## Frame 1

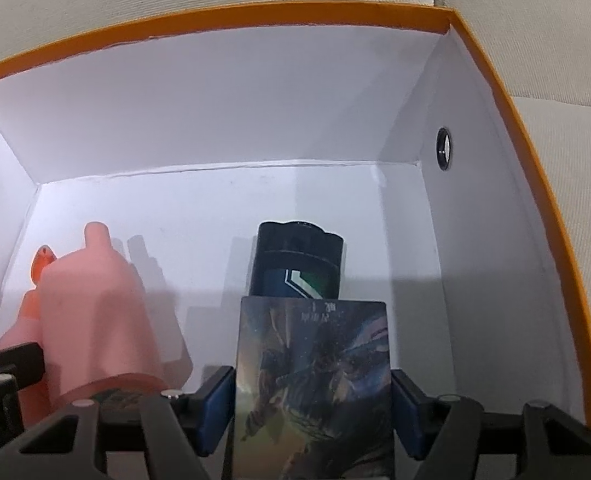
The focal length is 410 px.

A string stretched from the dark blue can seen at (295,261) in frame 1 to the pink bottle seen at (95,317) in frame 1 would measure 9 centimetres.
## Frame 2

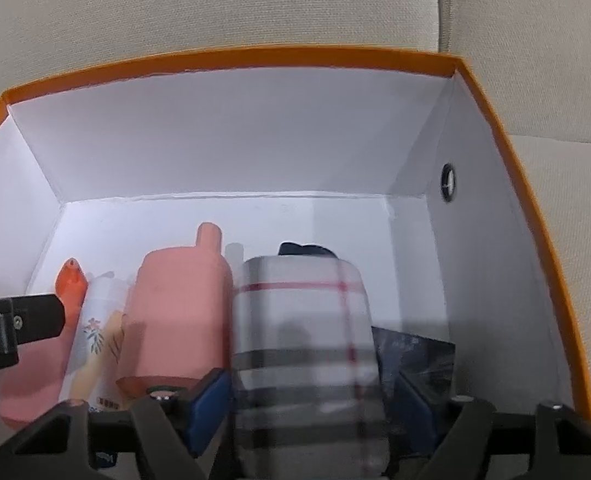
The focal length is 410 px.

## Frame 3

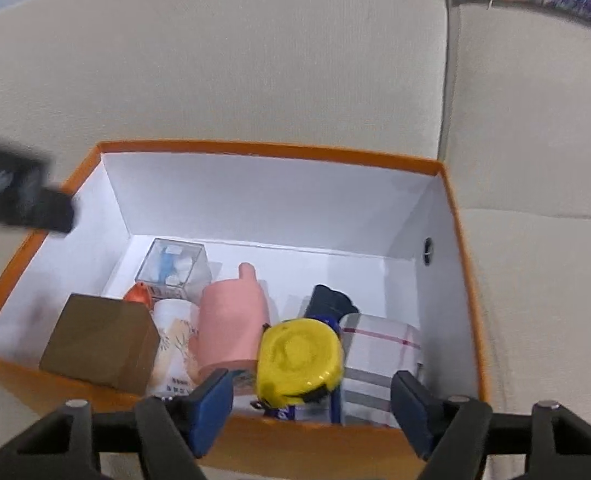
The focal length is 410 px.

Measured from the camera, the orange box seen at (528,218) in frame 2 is 13 centimetres away.
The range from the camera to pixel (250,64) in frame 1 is 20 centimetres.
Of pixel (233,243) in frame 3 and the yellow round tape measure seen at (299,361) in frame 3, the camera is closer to the yellow round tape measure seen at (299,361) in frame 3.
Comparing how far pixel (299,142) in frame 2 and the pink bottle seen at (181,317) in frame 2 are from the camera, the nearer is the pink bottle seen at (181,317) in frame 2.
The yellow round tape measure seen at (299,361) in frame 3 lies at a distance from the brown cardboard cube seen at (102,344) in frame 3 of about 12 centimetres.
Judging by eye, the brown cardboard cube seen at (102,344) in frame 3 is 21 centimetres from the camera.
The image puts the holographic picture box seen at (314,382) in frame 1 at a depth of 12 centimetres.
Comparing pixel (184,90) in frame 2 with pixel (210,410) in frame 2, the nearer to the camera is pixel (210,410) in frame 2.
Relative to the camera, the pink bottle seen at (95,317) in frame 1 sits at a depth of 16 centimetres.
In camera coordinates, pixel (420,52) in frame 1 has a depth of 19 centimetres.
